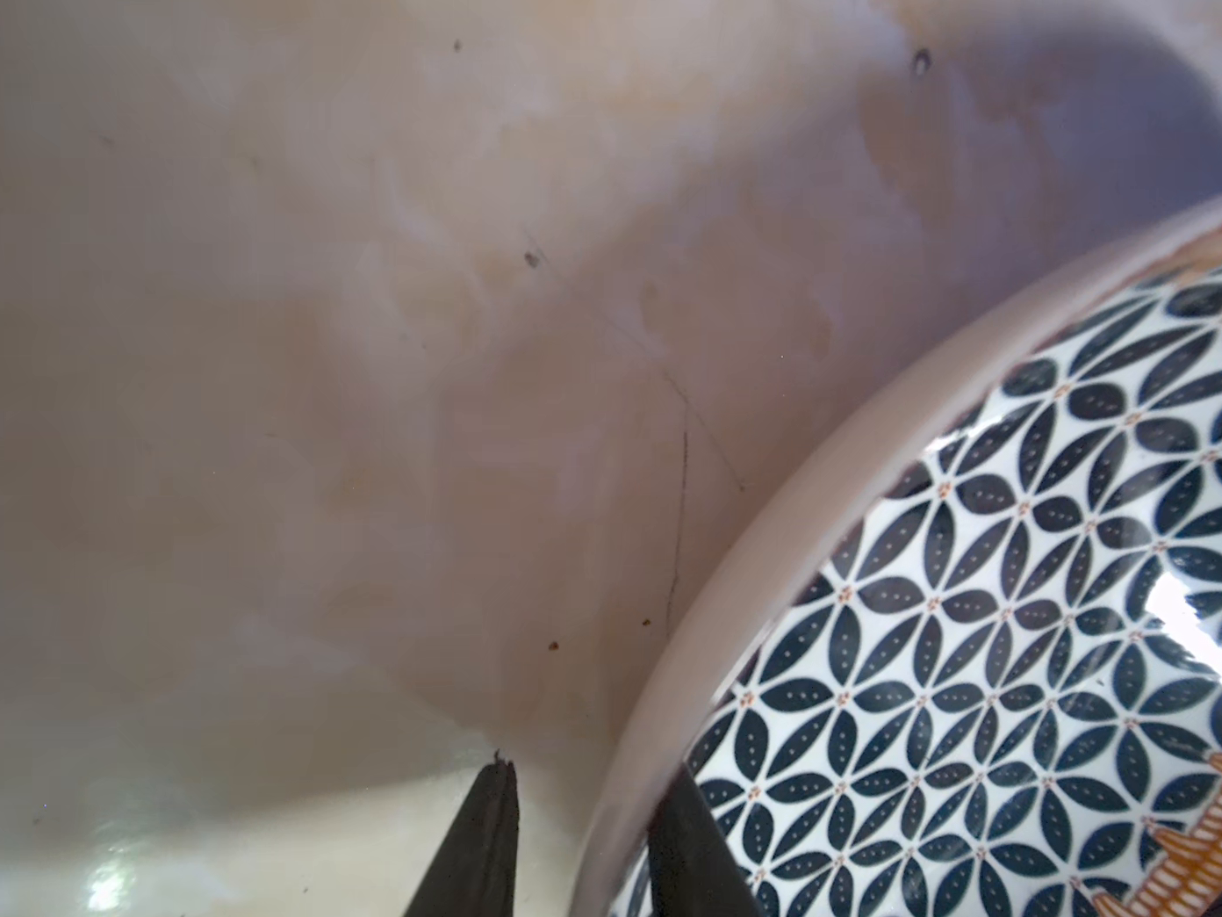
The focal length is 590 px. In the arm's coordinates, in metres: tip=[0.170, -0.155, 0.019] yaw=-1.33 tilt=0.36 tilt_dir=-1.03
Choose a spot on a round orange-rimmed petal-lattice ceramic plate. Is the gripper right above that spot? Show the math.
Round orange-rimmed petal-lattice ceramic plate: pixel (1014, 735)
Spot straight below the gripper: (570, 809)
Offset right in the image ≈ 0.125 m
Offset up in the image ≈ -0.034 m, ignoring height (the point only appears above the landing spot because of the viewpoint)
Image right, in the arm's axes = (cos(yaw), sin(yaw)) = (cos(-1.33), sin(-1.33)) = (0.238, -0.971)
Image up, in the arm's axes = (-sin(yaw), cos(yaw)) = (0.971, 0.238)
Move = offset right · image right + offset up · image up = 0.125 · (0.238, -0.971) + (-0.034) · (0.971, 0.238) = (-0.003, -0.129) m
Goal = tip + move = (0.170, -0.155) + (-0.003, -0.129) = (0.167, -0.284) m
Length of the move = √((-0.003)² + (-0.129)²) = 0.129 m
Lined up (within 0.02 m)? 0.129 ≥ 0.02, so no
